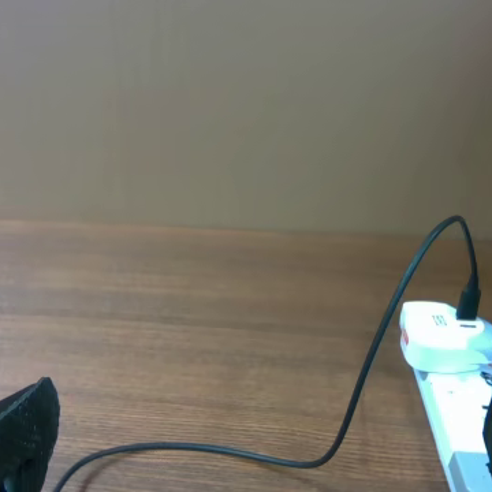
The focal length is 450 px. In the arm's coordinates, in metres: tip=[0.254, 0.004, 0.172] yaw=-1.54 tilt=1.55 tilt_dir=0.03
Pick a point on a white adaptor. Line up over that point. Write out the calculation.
White adaptor: pixel (448, 343)
Going straight down, the gripper lands: below the picture
Offset right in the picture: about 0.135 m
Offset up in the picture: about 0.195 m
Picture right, in the arm's axes = (cos(yaw), sin(yaw)) = (cos(-1.54), sin(-1.54)) = (0.031, -1.000)
Picture up, in the arm's axes = (-sin(yaw), cos(yaw)) = (1.000, 0.031)
Move = offset right * picture right + offset up * picture up = 0.135 * (0.031, -1.000) + 0.195 * (1.000, 0.031) = (0.199, -0.129) m
New position = tip + move = (0.254, 0.004) + (0.199, -0.129) = (0.453, -0.125) m
Distance to move = sqrt(0.199^2 + (-0.129)^2) = 0.237 m
Already lined up (within 0.02 m)? 0.237 >= 0.02, so no
